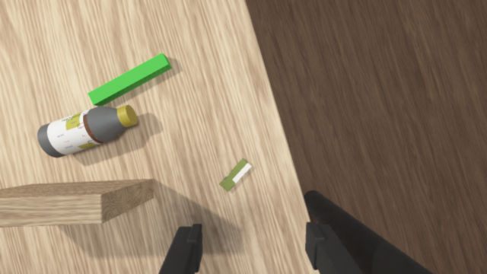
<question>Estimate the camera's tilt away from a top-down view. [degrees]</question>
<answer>4</answer>
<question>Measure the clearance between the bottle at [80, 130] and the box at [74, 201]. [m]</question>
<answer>0.039</answer>
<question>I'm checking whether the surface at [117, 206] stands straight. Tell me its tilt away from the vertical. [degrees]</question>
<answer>0</answer>
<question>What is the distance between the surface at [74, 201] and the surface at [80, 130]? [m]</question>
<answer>0.124</answer>
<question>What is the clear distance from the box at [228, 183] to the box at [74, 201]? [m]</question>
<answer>0.101</answer>
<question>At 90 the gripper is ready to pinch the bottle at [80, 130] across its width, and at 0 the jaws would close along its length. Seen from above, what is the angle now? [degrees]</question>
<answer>18</answer>
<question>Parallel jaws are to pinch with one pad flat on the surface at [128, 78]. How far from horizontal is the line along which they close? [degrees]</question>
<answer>90</answer>
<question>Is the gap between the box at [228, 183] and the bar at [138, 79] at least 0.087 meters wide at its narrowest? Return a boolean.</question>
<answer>True</answer>
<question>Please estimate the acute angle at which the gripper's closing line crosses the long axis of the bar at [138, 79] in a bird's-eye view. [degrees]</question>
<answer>27</answer>
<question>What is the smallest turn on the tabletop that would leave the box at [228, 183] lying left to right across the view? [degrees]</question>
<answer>47</answer>
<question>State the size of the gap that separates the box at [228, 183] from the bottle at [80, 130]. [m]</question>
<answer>0.150</answer>
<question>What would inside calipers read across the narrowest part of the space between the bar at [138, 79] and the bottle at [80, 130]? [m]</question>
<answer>0.010</answer>
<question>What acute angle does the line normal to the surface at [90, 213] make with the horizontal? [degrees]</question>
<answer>90</answer>
